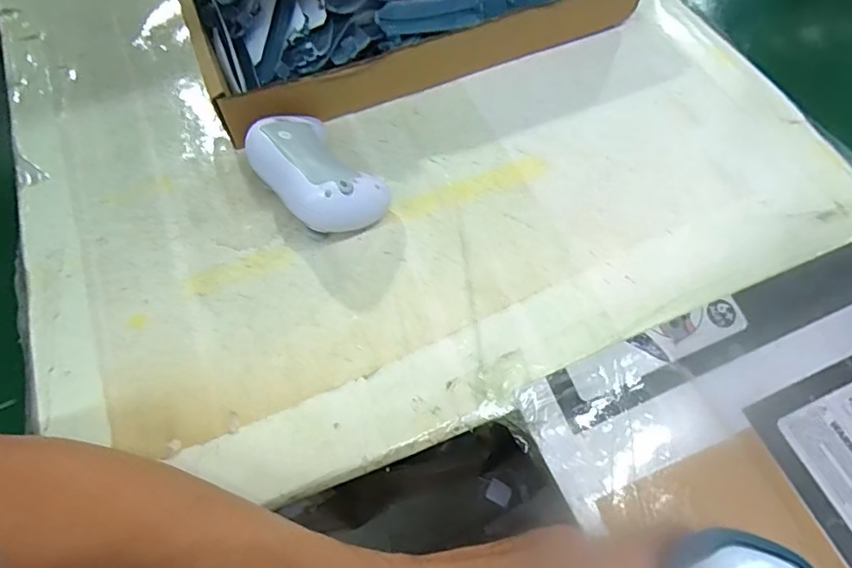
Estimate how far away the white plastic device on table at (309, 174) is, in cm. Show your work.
Opposite edges: (258, 120), (368, 227)
Real size ≈ 11.3 cm
Size in the image = √((368 - 258)² + (227 - 120)²) = 153 px
Focal length ≈ 540 px
Distance from the camera = focal length · real size / size in the image = 540 · 11.3 / 153 = 39.9 cm
